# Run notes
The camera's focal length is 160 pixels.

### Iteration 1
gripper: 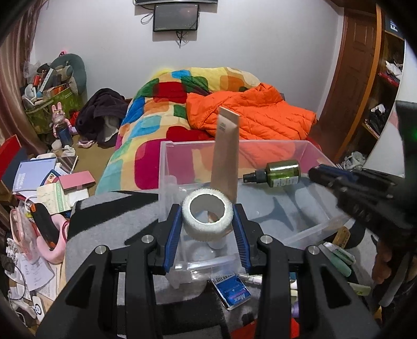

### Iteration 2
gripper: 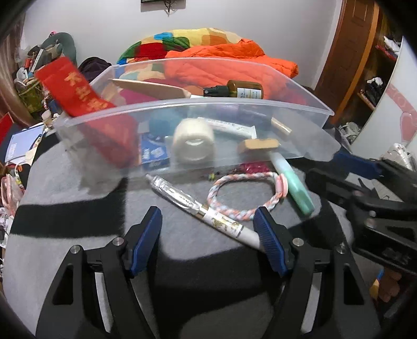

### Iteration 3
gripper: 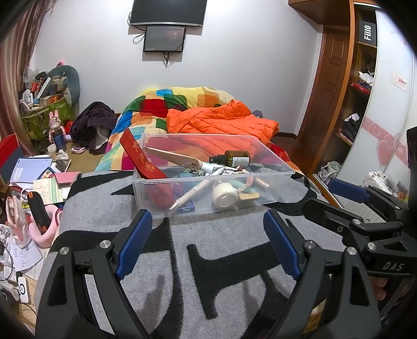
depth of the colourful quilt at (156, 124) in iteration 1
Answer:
The colourful quilt at (156, 124) in iteration 1 lies at roughly 54.6 cm from the camera.
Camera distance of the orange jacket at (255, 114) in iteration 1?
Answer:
The distance from the camera to the orange jacket at (255, 114) in iteration 1 is 51.3 cm.
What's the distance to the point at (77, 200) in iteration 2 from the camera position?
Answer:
The distance between the lens and the point at (77, 200) in iteration 2 is 11.6 cm.
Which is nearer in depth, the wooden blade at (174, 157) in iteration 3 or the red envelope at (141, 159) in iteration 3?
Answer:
Weighing the wooden blade at (174, 157) in iteration 3 against the red envelope at (141, 159) in iteration 3 for camera distance, the nearer is the red envelope.
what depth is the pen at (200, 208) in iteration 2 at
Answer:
The pen at (200, 208) in iteration 2 is at a depth of 12.1 cm.
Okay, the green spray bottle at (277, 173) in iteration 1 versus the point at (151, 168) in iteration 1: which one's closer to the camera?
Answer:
Looking at the green spray bottle at (277, 173) in iteration 1 and the point at (151, 168) in iteration 1, the camera sits closer to the green spray bottle at (277, 173) in iteration 1.
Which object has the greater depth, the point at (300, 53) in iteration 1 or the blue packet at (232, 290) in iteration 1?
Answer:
Depth comparison of the point at (300, 53) in iteration 1 and the blue packet at (232, 290) in iteration 1: the farther is the point at (300, 53) in iteration 1.
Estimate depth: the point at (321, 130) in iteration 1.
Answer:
The point at (321, 130) in iteration 1 is at a depth of 196.3 cm.
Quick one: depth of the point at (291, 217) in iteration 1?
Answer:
The point at (291, 217) in iteration 1 appears at a camera distance of 21.6 cm.
